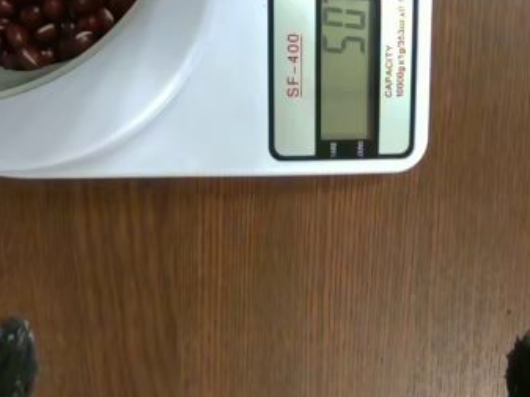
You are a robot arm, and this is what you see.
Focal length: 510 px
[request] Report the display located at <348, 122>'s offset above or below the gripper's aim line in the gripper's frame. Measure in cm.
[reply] Up: 0.6 cm
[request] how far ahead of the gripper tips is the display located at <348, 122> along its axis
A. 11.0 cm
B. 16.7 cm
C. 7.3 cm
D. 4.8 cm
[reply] A
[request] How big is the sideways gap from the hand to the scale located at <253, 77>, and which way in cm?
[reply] Left: 0.9 cm
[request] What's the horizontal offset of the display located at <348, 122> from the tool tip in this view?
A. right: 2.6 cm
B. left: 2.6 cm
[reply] A
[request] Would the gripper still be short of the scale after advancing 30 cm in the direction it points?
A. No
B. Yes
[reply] A
